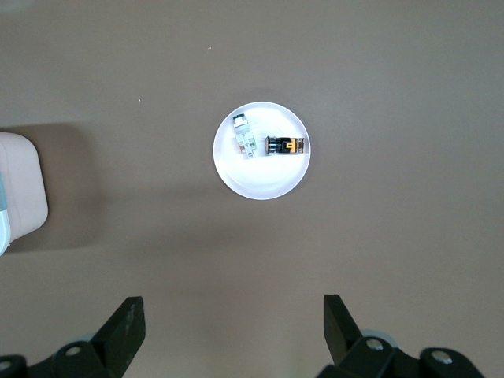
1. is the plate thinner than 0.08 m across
No.
